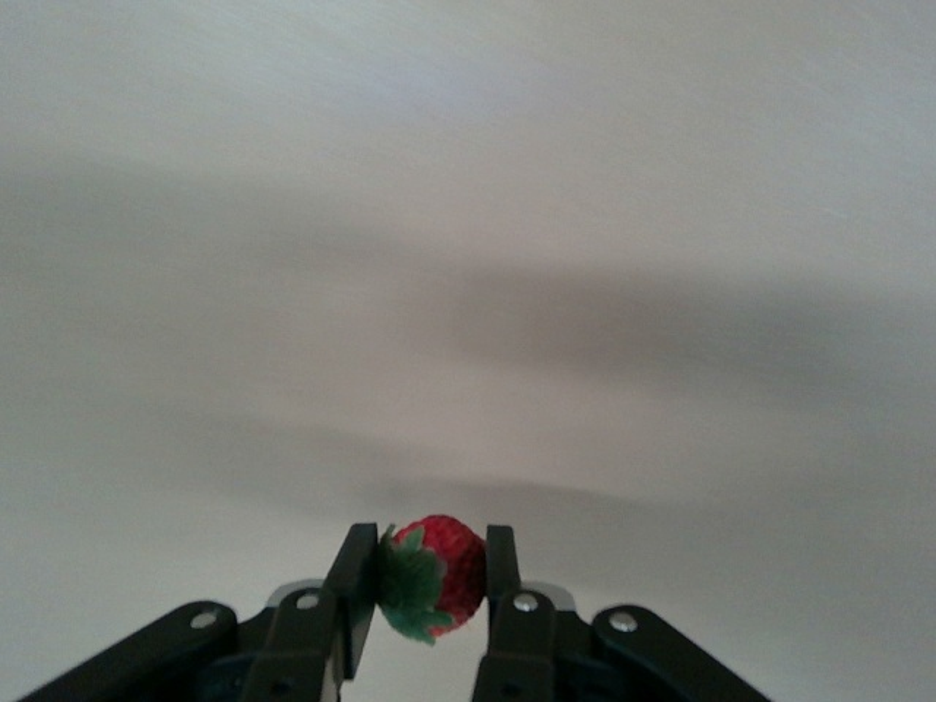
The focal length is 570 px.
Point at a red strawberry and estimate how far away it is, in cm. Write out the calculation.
Pixel: (433, 578)
Opposite edges: (432, 516), (432, 642)
Span in the image = 642 - 516 = 126 px
Real span ≈ 3.2 cm
Depth = focal length · real span / span in the image = 570 · 3.2 / 126 = 14.5 cm
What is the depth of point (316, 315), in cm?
18.6
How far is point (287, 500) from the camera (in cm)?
20.9
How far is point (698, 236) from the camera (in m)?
0.166
